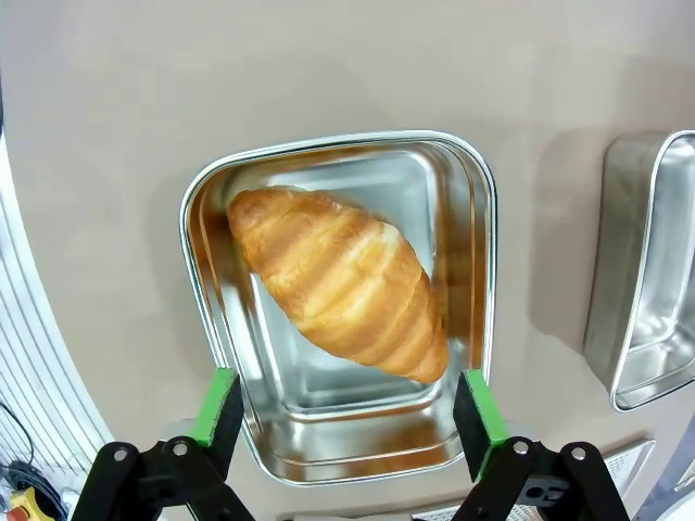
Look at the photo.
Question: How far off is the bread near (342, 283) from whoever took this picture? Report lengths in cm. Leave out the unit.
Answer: 16.9

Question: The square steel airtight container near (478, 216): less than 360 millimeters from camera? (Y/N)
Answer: Y

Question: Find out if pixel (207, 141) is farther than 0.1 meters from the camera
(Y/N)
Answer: Y

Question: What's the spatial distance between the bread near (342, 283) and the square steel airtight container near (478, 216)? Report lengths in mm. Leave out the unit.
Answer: 66

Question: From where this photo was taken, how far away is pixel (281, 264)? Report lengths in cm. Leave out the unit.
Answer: 17.3

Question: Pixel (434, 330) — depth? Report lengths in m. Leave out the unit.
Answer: 0.201

